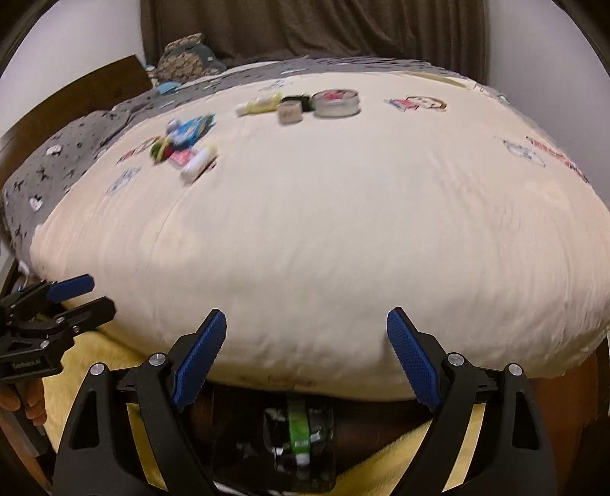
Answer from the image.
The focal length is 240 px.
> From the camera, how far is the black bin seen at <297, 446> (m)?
About 0.365m.
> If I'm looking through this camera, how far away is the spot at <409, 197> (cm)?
Its depth is about 15.8cm.
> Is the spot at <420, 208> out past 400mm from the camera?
no
